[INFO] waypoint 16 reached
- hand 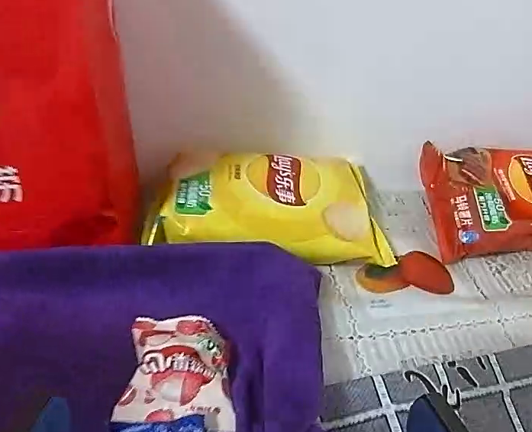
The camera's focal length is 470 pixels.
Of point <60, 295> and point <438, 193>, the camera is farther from point <438, 193>.
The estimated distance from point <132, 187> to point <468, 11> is 33.8 cm.
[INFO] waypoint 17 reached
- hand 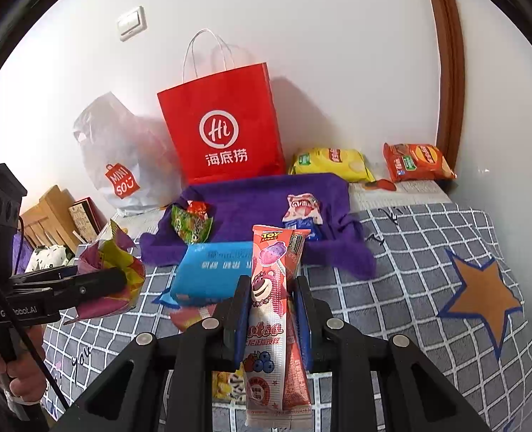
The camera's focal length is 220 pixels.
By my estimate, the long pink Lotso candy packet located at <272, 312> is 9.0 cm from the camera.
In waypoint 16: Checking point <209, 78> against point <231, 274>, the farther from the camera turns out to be point <209, 78>.
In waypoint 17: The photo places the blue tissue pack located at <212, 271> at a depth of 25.1 cm.
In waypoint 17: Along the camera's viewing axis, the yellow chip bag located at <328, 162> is 46.5 cm out.
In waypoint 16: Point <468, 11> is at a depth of 37.6 cm.
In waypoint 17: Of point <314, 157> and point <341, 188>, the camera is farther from point <314, 157>.
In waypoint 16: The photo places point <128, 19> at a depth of 34.8 cm.
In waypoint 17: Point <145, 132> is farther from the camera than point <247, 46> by 6.1 cm.
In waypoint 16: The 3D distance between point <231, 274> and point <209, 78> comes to 17.4 cm.
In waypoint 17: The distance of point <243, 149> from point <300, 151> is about 15.6 cm.
